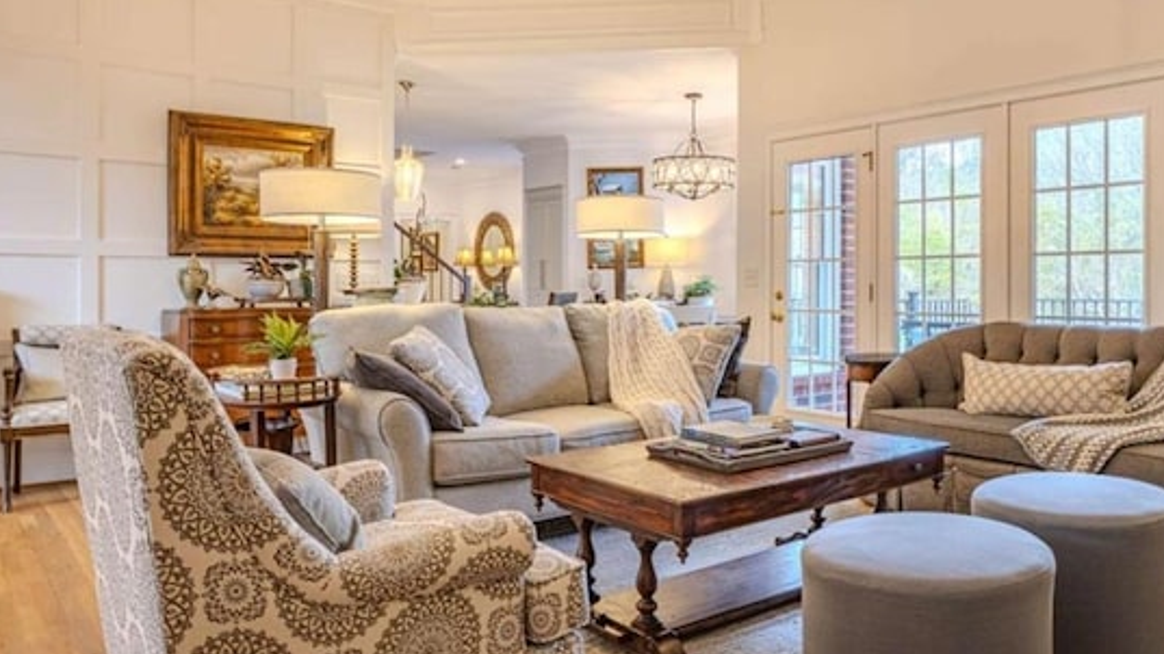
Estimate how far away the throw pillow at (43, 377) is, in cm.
459.0
